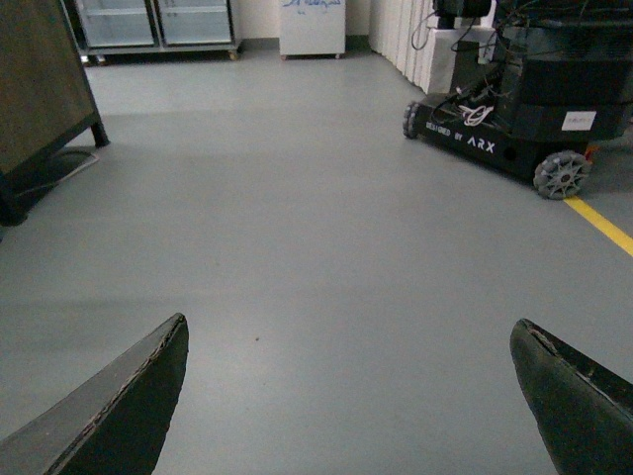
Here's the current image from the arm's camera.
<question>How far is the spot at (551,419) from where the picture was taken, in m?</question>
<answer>0.085m</answer>
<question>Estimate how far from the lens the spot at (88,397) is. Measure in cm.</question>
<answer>7.0cm</answer>
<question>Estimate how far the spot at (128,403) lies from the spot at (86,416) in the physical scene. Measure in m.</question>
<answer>0.008m</answer>
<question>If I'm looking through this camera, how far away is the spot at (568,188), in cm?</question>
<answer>121.7cm</answer>
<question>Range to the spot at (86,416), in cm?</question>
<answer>6.6cm</answer>
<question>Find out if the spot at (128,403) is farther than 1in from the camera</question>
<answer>yep</answer>
